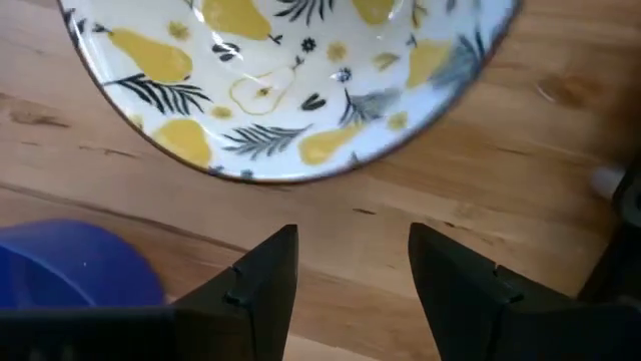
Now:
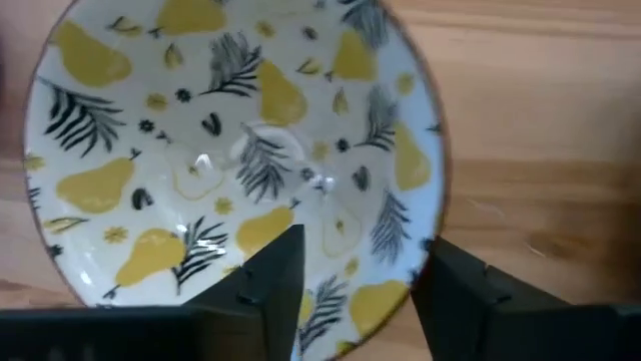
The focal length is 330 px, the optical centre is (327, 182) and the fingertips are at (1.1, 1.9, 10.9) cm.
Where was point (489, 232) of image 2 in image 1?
[503, 70]
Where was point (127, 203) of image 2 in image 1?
out of view
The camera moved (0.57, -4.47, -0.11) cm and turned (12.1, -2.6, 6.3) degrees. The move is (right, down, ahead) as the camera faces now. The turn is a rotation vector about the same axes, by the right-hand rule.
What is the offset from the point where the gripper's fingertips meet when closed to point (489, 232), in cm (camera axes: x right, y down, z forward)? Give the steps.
In image 1: (503, 70)
Lens distortion: small
Without the rotation = (503, 70) rotated by (-12.1, 2.6, -6.3) degrees = (503, 123)
Parallax in y = 123 − 232 = -109 px
Pixels from centre = 123 − 182 = -59 px
Depth = (focal length × move down − pixels from centre × move ahead) / parallax = (330 × (-4.47) − (-59) × (-0.11)) / (-109) = (-1475.1 − 6.49) / (-109) = -1481.59 / (-109) = 13.6 cm
Right of the camera = (x − centre x) × depth / focal length = (489 − 327) × 13.6 / 330 = 6.7 cm
Down from the camera = (y − centre y) × depth / focal length = (232 − 182) × 13.6 / 330 = 2.1 cm
Offset = (right, down, depth) − fingertips = (6.7, 2.1, 13.6) − (1.1, 1.9, 10.9) = (5.6, 0.2, 2.7) cm
Between the fingers? no
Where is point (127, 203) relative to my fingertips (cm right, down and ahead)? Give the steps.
In image 1: out of view, so can't triangulate
Depth ≈ 10.6 cm
Right of the camera = (x − centre x) × depth / focal length = (127 − 327) × 10.6 / 330 = -6.4 cm
Down from the camera = (y − centre y) × depth / focal length = (203 − 182) × 10.6 / 330 = 0.7 cm
Offset = (right, down, depth) − fingertips = (-6.4, 0.7, 10.6) − (1.1, 1.9, 10.9) = (-7.5, -1.2, -0.3) cm
Between the fingers? no
